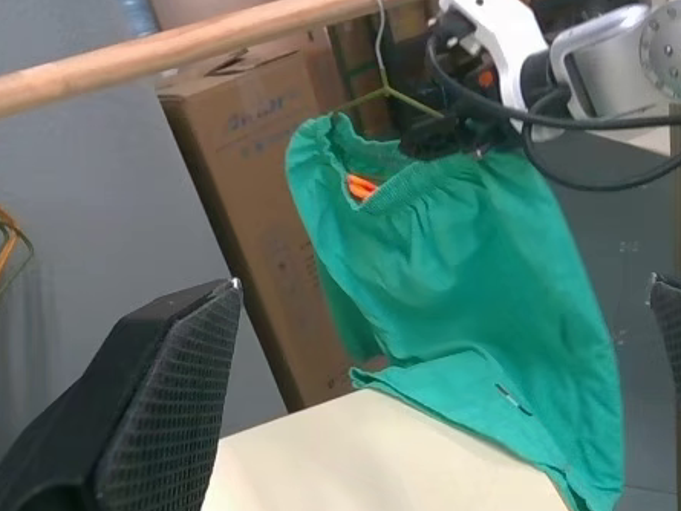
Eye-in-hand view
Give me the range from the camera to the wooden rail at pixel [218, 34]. Its depth is about 43.3 centimeters.
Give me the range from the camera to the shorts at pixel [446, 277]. Its depth is about 50.2 centimeters.
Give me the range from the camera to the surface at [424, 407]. Its depth is about 47.6 centimeters.
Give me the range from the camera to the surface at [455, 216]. Its depth is about 47.6 centimeters.
